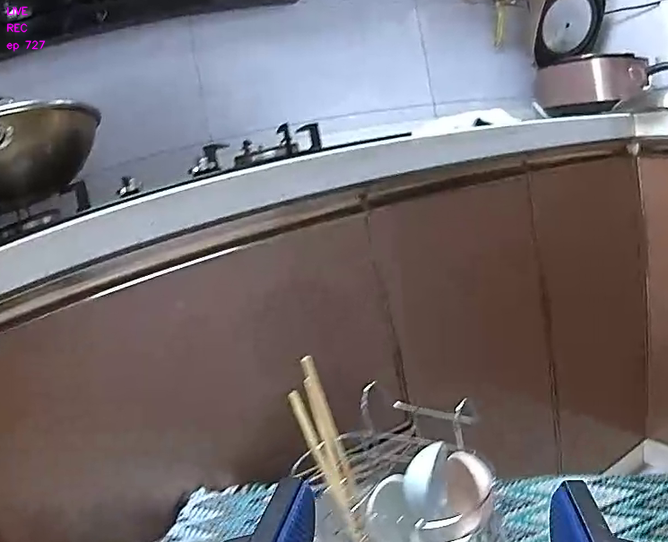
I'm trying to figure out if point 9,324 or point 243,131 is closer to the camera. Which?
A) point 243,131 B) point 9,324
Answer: B)
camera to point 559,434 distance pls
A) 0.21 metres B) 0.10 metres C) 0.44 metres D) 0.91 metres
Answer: D)
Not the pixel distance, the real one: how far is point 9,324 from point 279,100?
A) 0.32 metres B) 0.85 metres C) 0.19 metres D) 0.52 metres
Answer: B)
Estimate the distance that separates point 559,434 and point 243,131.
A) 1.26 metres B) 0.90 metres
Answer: B)
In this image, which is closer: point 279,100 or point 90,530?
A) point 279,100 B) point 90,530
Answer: B)
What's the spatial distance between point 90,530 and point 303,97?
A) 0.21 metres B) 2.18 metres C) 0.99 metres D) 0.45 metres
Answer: C)
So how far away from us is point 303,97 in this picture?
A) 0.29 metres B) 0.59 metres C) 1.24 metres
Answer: C)
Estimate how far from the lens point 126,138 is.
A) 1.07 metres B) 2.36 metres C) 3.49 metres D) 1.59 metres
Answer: A)
